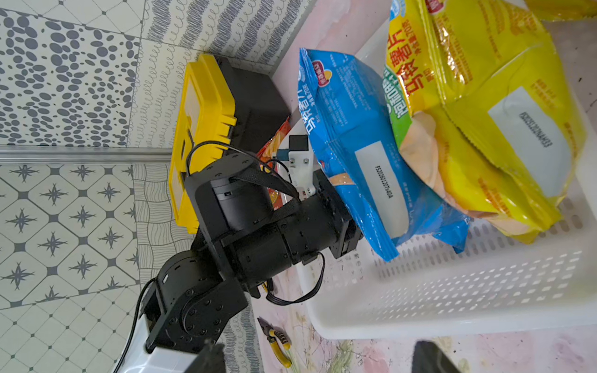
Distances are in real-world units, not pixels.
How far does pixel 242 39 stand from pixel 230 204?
470mm

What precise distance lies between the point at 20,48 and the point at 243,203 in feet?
1.803

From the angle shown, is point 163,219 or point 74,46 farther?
point 163,219

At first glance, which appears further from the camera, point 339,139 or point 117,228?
point 117,228

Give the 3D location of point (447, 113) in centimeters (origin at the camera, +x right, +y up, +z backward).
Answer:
(9.1, 4.1, -18.6)

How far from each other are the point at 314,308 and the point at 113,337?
1.859ft

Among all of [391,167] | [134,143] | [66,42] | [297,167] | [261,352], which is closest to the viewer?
[391,167]

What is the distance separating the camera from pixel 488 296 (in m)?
0.255

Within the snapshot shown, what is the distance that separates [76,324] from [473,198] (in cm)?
85.1

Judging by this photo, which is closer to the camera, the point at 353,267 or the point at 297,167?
the point at 297,167

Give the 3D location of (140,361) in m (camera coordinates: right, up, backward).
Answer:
(-0.134, -0.140, -0.278)

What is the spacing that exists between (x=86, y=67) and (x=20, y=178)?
0.351m

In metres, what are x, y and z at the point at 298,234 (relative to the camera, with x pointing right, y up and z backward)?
(0.001, -0.046, -0.326)

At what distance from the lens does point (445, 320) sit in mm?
257

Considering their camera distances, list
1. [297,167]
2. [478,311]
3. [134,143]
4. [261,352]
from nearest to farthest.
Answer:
1. [478,311]
2. [297,167]
3. [261,352]
4. [134,143]

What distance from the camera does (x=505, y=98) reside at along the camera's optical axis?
167mm

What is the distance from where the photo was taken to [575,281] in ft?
0.667

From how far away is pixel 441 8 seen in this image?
16.9cm

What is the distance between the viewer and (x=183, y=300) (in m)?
0.290

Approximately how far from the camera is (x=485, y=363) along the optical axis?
13.09 inches

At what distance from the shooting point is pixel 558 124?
0.459ft

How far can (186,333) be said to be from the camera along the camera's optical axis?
0.947 feet

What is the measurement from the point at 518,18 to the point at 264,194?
23.0cm
